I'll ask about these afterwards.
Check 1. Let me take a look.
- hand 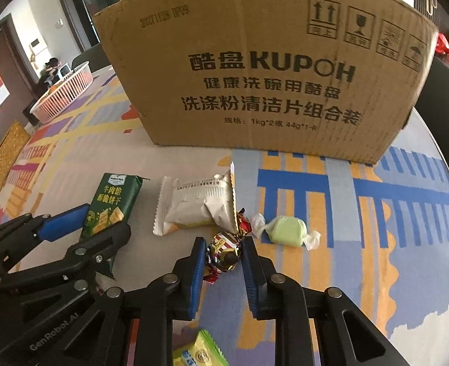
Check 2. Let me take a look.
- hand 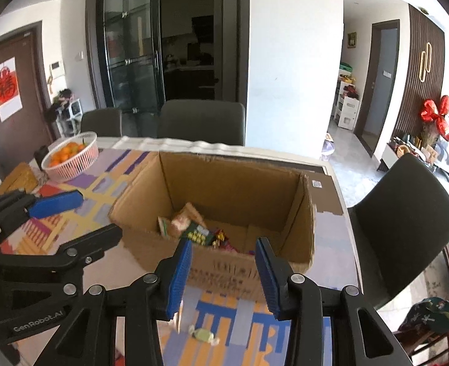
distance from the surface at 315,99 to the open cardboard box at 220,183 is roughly 1.165 m
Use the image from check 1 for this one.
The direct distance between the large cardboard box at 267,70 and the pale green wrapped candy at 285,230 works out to 0.103 m.
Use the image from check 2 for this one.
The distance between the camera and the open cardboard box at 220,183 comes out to 0.307 m.
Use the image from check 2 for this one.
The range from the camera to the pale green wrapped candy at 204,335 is 0.204 m.
